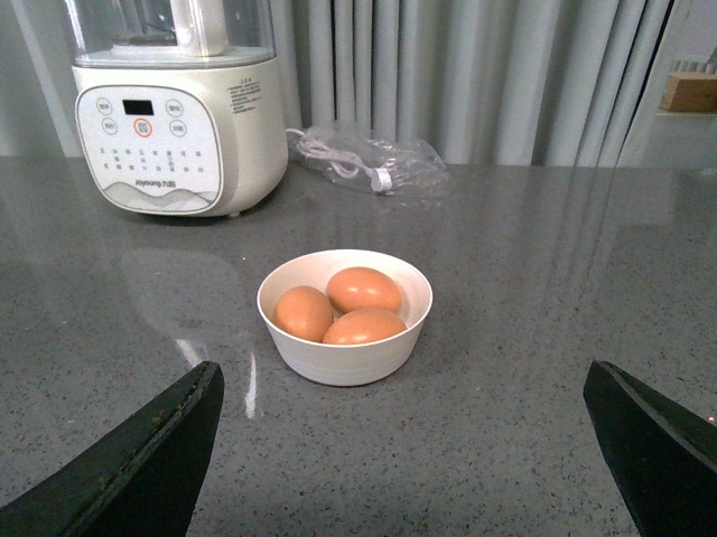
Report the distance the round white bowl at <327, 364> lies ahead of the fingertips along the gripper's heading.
Measured along the approach axis, the fingertips are short of the round white bowl at <327, 364> by 0.131 meters.
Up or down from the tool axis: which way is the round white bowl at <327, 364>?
In the gripper frame, the vertical direction toward the round white bowl at <327, 364> is down.
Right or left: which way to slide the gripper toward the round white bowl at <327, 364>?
Relative to my fingers, the round white bowl at <327, 364> is on my left.
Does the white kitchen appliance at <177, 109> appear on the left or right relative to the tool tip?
Measured against the claw, the white kitchen appliance at <177, 109> lies left.
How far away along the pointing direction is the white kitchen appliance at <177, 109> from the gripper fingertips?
In the pointing direction, the distance still to close between the jaws and the white kitchen appliance at <177, 109> is 0.370 meters.
